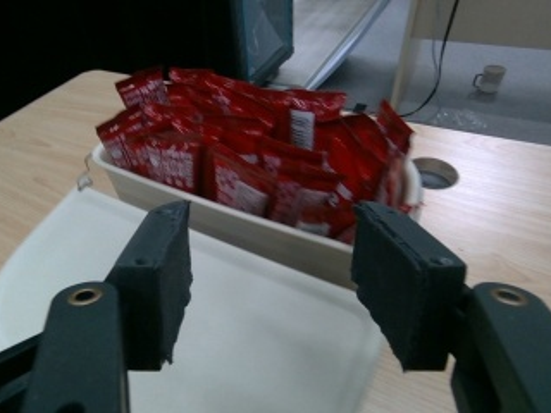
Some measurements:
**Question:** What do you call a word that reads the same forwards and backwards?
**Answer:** A palindrome

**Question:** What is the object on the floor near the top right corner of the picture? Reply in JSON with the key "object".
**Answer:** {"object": "mug"}

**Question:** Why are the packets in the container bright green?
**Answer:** They aren't green; the packets are red.

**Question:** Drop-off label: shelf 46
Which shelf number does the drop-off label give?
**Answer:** The label gives shelf 46.

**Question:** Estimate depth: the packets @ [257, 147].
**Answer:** 164 mm

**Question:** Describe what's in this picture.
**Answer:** A robot gripper's two dark fingers reach over a white surface toward a long, pale container full of shiny red packets on a wooden table.

